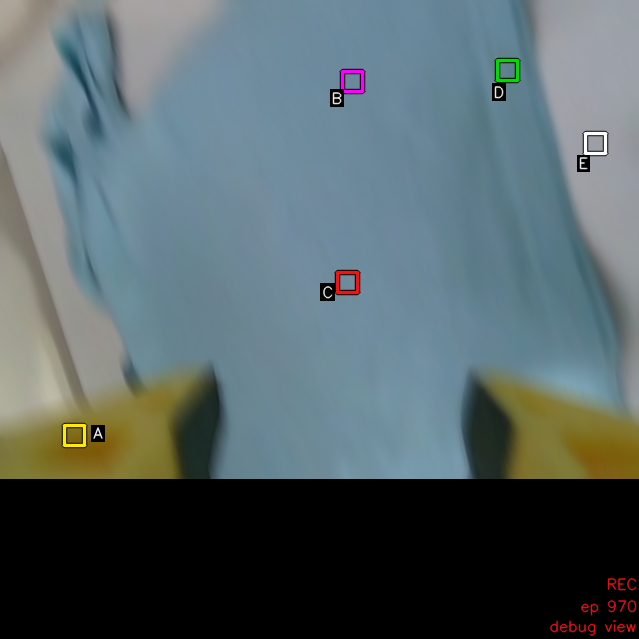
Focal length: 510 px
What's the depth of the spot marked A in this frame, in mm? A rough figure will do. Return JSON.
{"value_mm": 73}

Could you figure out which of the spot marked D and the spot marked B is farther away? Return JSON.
{"value": "spot marked B"}

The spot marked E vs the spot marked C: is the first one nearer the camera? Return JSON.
{"value": true}

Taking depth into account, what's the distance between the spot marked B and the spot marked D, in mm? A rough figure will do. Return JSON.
{"value_mm": 96}

